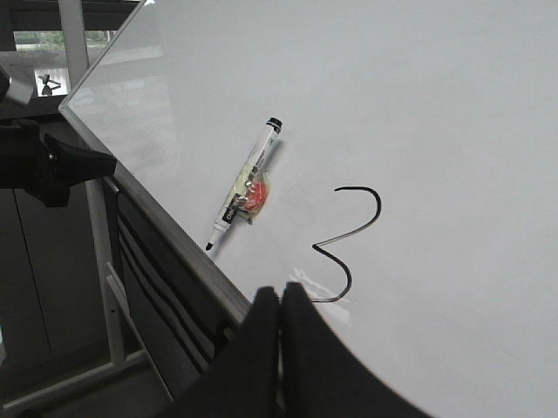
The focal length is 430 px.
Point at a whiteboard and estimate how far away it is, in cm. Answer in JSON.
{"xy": [421, 102], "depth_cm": 35.3}
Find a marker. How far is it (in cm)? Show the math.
Position in the image: (260, 152)
Endpoints: (208, 250), (278, 120)
Apparent size = √((278 − 208)² + (250 − 120)²) = 148 px
Physical size ≈ 14.0 cm
Distance from the camera = focal length × physical size ÷ apparent size = 430 × 14.0 ÷ 148 = 40.7 cm
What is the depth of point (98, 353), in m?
1.317
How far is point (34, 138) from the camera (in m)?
0.420
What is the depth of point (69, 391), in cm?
128.6
